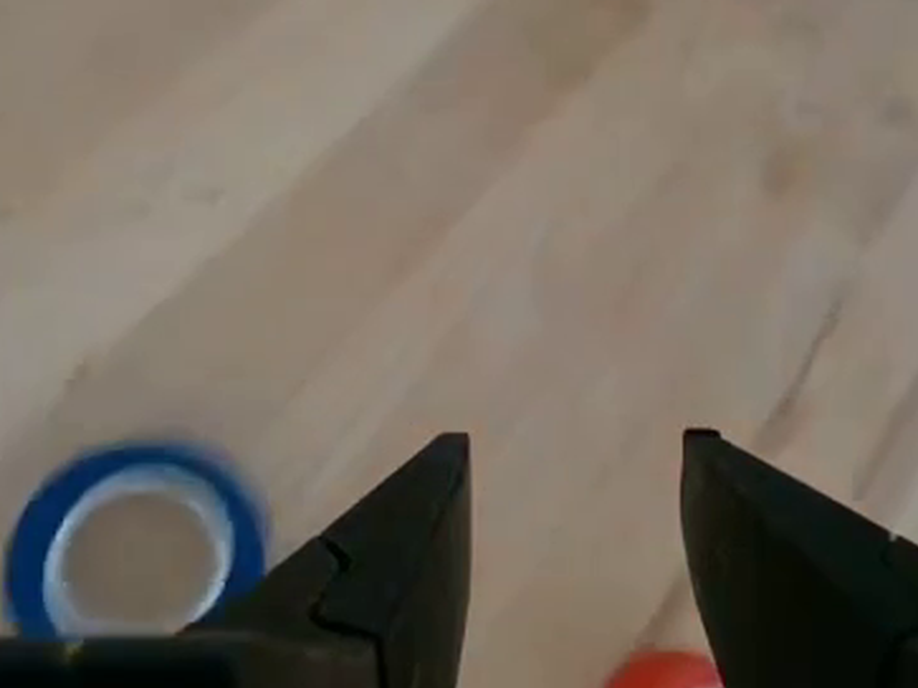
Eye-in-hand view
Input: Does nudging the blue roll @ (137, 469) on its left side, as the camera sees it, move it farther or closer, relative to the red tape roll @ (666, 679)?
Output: Closer
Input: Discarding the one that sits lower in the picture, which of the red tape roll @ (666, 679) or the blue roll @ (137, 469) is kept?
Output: The blue roll
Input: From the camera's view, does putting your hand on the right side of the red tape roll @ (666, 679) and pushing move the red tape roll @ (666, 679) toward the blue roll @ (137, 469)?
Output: Yes
